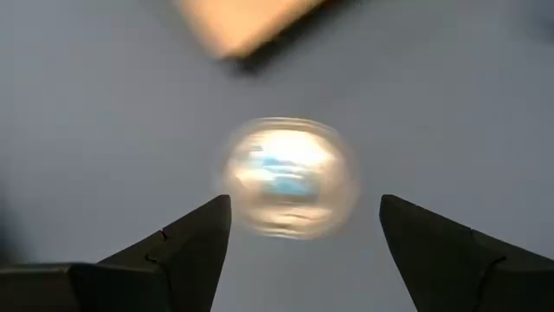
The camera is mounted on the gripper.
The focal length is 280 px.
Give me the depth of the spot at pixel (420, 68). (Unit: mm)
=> That's 275 mm.
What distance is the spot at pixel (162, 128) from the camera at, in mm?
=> Its depth is about 314 mm.
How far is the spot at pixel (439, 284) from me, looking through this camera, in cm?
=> 7 cm from the camera.
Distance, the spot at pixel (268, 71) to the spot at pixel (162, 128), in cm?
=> They're about 13 cm apart.
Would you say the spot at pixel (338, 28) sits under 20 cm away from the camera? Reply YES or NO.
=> NO
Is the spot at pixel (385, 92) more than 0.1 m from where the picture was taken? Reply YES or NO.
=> YES
